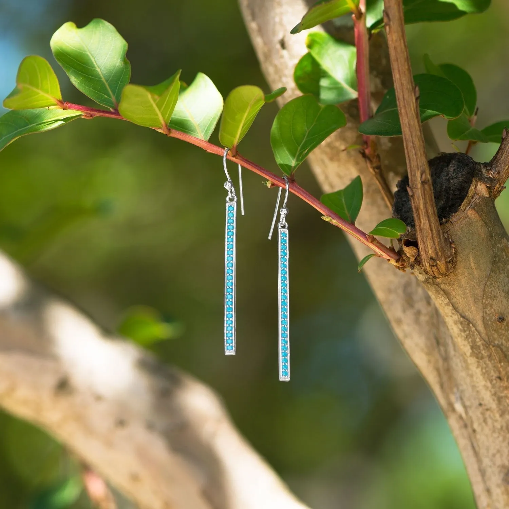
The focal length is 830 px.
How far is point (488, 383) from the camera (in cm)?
21.0
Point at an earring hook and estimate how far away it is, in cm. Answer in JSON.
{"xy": [230, 183], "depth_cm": 21.9}
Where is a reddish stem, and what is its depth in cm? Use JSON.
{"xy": [264, 173], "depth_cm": 19.3}
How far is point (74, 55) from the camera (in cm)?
19.0
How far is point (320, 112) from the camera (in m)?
0.198
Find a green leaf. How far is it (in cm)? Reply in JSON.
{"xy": [428, 106], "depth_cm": 19.5}
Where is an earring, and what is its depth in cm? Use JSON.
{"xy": [230, 258], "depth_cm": 21.1}
